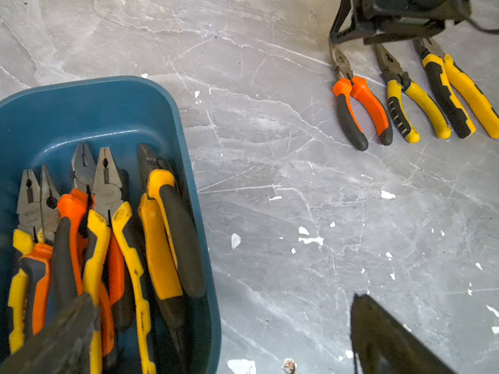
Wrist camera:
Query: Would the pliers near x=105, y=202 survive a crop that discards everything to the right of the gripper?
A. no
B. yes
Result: B
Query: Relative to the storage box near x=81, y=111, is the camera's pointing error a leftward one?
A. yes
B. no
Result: B
